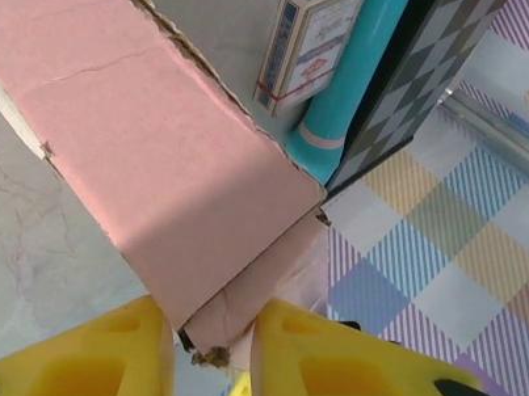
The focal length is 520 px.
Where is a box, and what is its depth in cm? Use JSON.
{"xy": [124, 106], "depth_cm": 9.1}
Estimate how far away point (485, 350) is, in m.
0.690
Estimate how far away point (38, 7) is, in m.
0.103
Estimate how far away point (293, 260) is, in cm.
8.4
